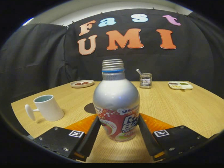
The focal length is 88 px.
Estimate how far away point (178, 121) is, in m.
0.201
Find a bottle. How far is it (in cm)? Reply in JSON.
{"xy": [116, 102], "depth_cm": 9.8}
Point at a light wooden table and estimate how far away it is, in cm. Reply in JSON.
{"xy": [184, 108], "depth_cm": 25.9}
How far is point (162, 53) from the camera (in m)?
0.797
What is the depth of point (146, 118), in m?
0.121
